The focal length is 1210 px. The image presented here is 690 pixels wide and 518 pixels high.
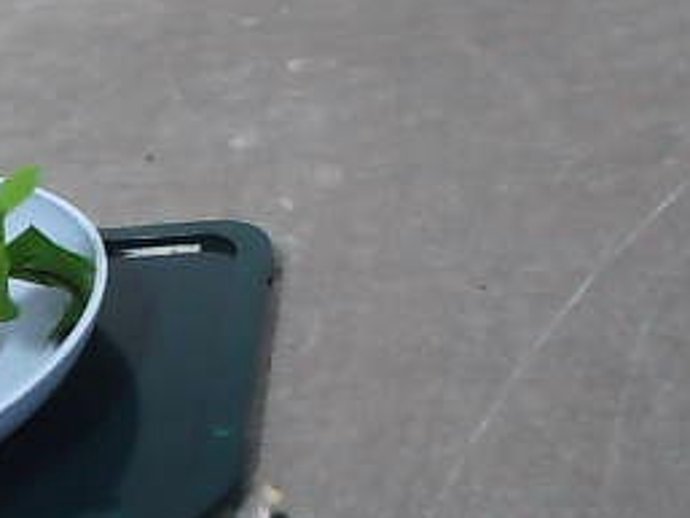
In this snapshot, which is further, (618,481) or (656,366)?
(656,366)

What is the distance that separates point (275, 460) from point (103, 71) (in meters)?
0.313

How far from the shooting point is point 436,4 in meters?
0.625

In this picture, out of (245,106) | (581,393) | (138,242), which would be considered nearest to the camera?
(581,393)

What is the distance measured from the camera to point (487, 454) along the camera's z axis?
32.2 centimetres

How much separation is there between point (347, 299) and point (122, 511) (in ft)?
0.386

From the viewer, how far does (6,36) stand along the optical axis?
2.108 ft

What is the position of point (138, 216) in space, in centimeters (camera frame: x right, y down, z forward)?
(-7.8, -1.6, 45.4)

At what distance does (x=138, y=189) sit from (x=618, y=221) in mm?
182

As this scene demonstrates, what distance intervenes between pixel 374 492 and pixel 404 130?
217 millimetres

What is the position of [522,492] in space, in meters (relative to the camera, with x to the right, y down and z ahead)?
(0.045, 0.059, 0.308)

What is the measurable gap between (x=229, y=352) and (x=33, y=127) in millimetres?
220

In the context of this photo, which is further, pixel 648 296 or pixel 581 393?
pixel 648 296

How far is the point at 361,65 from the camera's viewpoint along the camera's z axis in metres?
0.562

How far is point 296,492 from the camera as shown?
0.315 m

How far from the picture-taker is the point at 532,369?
353 mm

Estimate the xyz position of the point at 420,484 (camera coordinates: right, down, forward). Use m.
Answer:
(0.019, 0.059, 0.314)

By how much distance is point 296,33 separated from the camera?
0.605 metres

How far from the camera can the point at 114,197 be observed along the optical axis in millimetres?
469

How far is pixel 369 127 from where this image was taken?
1.650 feet

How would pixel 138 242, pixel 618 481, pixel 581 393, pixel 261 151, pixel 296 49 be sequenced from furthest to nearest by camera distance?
pixel 296 49 > pixel 261 151 > pixel 138 242 > pixel 581 393 > pixel 618 481

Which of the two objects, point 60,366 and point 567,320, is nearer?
point 60,366

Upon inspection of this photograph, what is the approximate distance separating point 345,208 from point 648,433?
0.520 feet
